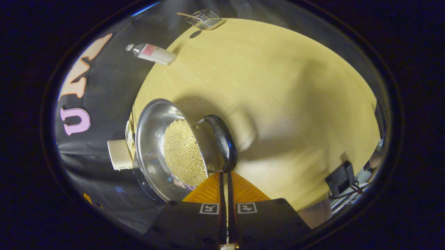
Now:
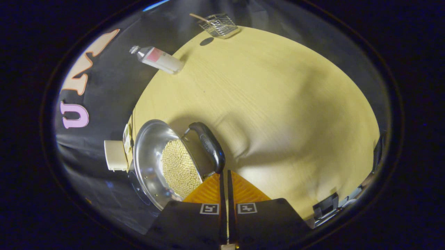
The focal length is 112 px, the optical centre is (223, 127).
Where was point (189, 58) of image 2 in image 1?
[181, 50]
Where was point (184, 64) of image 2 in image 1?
[177, 55]
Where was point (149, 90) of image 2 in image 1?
[146, 85]
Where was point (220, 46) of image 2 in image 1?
[208, 36]
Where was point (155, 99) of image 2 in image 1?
[153, 91]
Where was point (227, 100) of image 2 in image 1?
[218, 77]
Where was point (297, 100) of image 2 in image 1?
[281, 68]
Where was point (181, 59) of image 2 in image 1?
[174, 51]
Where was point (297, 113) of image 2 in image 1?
[282, 78]
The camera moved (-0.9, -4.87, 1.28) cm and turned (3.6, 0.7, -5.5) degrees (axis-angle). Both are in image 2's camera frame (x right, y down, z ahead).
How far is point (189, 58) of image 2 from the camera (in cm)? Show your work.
In image 1: (181, 50)
Lens distortion: too large to triangulate
Depth ≈ 29.7 cm
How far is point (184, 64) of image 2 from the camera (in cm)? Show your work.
In image 1: (177, 55)
Lens distortion: too large to triangulate
Depth ≈ 30.3 cm
